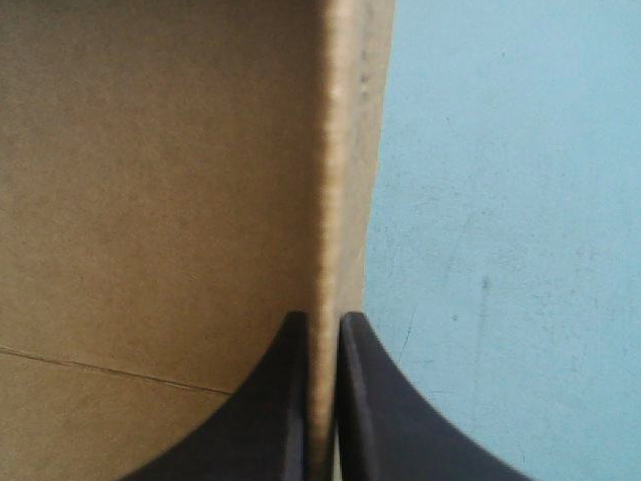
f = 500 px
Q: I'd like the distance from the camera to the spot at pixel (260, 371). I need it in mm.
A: 91 mm
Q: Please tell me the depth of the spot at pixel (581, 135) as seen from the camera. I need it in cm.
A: 44.1 cm
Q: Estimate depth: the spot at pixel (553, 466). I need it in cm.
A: 36.6 cm
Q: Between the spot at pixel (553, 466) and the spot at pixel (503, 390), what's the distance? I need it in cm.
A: 5.9 cm
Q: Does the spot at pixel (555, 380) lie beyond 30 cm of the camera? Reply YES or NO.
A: YES
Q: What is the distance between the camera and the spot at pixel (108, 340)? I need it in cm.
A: 20.8 cm
